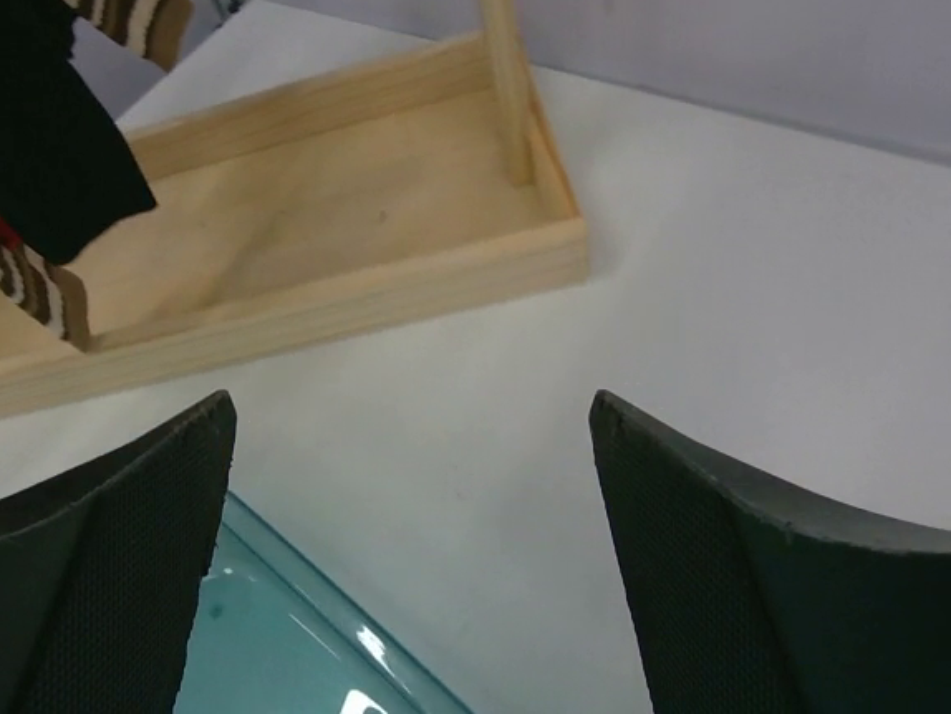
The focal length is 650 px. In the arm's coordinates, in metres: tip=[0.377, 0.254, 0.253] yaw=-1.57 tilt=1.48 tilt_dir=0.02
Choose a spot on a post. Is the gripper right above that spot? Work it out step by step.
Post: at (496, 2)
Spot straight below the gripper: (511, 613)
Offset right in the image ≈ 0.034 m, ignoring height (the point only appears left of the landing spot because of the viewpoint)
Offset up in the image ≈ 0.293 m
Image right, in the arm's axes = (cos(yaw), sin(yaw)) = (cos(-1.57), sin(-1.57)) = (0.001, -1.000)
Image up, in the arm's axes = (-sin(yaw), cos(yaw)) = (1.000, 0.001)
Move = offset right × image right + offset up × image up = 0.034 × (0.001, -1.000) + 0.293 × (1.000, 0.001) = (0.293, -0.034) m
New position = tip + move = (0.377, 0.254) + (0.293, -0.034) = (0.670, 0.220) m
Length of the move = √(0.293² + (-0.034)²) = 0.295 m
Lined up (within 0.02 m)? 0.295 ≥ 0.02, so no
